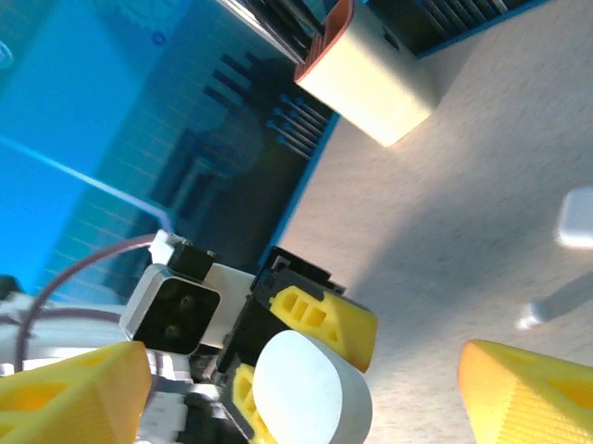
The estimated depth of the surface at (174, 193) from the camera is 79.2 centimeters.
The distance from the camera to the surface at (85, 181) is 71.5 centimeters.
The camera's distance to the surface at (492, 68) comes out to 51.6 centimeters.
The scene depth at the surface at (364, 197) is 63.4 centimeters.
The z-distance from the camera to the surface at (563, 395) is 6.7 centimeters.
